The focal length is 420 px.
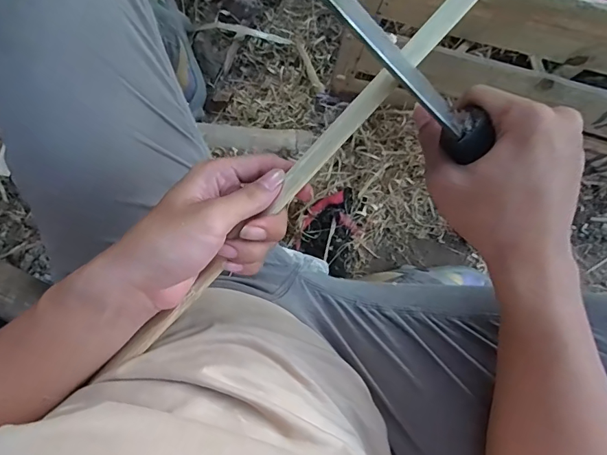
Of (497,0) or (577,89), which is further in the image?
(577,89)

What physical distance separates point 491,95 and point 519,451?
0.229 m

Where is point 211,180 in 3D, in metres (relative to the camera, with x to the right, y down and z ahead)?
(-0.061, -0.030, 0.272)

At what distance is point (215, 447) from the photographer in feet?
0.761

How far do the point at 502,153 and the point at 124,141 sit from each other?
0.912ft

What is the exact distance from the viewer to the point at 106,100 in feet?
1.055

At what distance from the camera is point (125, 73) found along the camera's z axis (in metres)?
0.323

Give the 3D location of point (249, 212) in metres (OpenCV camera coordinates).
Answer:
(-0.034, -0.009, 0.264)

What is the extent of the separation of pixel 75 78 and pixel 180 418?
25.0 centimetres

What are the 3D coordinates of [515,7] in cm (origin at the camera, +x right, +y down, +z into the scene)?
(21.0, -21.9, 45.1)

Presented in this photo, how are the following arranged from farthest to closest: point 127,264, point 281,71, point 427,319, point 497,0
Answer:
point 281,71 > point 497,0 > point 427,319 > point 127,264

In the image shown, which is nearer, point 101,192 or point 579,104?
point 101,192

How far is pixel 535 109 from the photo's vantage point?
0.252m

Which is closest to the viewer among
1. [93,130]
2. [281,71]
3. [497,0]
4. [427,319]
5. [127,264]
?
[127,264]

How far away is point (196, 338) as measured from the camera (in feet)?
0.998

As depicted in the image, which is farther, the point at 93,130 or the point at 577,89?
the point at 577,89

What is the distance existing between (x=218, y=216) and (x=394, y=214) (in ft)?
1.657

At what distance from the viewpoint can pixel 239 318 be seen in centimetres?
32.9

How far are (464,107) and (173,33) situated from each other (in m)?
0.491

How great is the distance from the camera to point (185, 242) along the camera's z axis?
0.243 m

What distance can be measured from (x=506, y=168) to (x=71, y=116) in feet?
1.000

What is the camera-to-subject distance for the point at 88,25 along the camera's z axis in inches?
11.49

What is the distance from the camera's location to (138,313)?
0.273 meters
